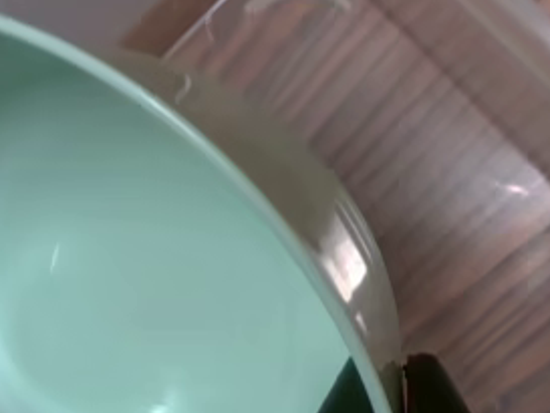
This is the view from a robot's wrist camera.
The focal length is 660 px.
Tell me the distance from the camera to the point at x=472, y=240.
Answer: 19.5 centimetres
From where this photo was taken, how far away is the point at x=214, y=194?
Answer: 12.9 centimetres
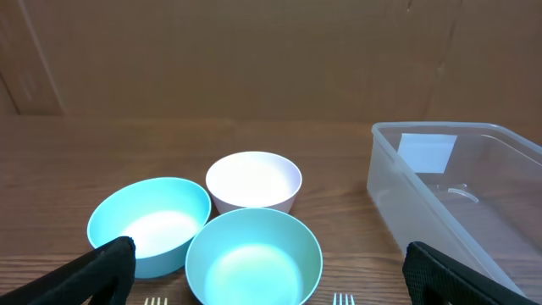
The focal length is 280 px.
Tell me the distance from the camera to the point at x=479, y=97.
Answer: 61.0 centimetres
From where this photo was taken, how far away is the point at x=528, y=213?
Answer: 33.3 centimetres
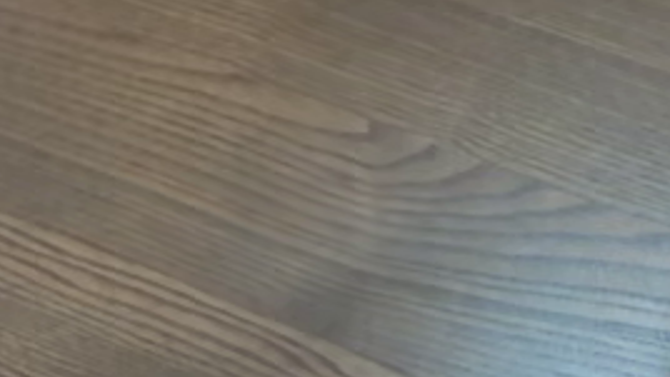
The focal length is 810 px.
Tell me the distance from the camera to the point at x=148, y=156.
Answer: 47.5 centimetres
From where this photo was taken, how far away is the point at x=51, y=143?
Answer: 48.3 centimetres
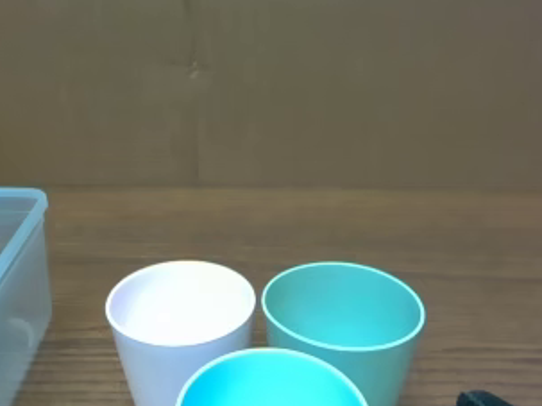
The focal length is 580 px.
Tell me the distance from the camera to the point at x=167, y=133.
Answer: 61.3 centimetres
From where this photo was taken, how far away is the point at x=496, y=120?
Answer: 60.1 centimetres
